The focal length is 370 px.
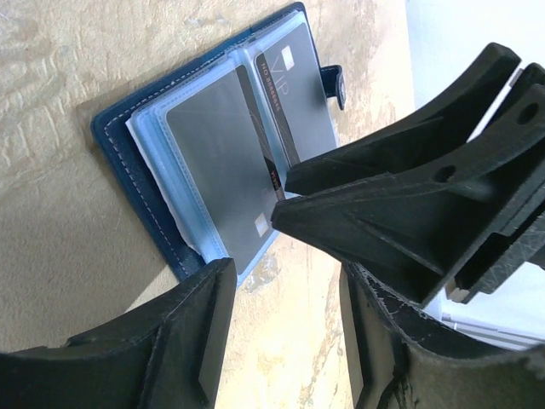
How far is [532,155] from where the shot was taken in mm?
115

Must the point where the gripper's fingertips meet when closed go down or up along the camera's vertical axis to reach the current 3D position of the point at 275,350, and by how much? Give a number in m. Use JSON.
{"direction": "down", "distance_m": 0.068}

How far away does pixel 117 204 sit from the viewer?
0.138m

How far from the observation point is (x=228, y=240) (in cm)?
17.1

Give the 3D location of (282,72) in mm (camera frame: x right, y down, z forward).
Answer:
(6, -69, 192)

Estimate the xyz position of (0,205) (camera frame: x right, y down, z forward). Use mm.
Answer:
(-76, 0, 109)

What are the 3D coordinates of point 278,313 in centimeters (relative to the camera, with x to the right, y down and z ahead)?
(0.5, 7.0, 23.4)

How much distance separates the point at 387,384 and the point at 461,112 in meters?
0.140

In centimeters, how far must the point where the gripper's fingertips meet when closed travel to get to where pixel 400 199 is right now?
5.6

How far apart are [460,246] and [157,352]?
0.124m

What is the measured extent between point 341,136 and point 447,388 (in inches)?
10.14

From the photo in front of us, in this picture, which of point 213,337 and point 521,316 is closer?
point 213,337

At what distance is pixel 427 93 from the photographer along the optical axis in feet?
1.576

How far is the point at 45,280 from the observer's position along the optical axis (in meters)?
0.120

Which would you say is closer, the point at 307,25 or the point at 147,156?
the point at 147,156

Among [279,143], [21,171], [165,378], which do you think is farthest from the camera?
[279,143]

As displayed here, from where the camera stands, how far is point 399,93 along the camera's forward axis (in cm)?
40.7

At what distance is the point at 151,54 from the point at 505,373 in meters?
0.149

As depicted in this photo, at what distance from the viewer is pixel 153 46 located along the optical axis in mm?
145

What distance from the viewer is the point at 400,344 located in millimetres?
66

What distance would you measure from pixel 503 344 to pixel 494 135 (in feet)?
2.425

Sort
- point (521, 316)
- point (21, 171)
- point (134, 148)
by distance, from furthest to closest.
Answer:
1. point (521, 316)
2. point (134, 148)
3. point (21, 171)

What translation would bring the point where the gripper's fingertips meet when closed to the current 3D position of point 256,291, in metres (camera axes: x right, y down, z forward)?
(-0.015, 0.025, 0.064)

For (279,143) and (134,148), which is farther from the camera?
(279,143)

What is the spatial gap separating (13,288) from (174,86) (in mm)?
86

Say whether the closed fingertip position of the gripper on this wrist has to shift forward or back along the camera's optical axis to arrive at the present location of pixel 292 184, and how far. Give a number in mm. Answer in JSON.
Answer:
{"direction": "forward", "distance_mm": 53}

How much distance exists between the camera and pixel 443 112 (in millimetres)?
166
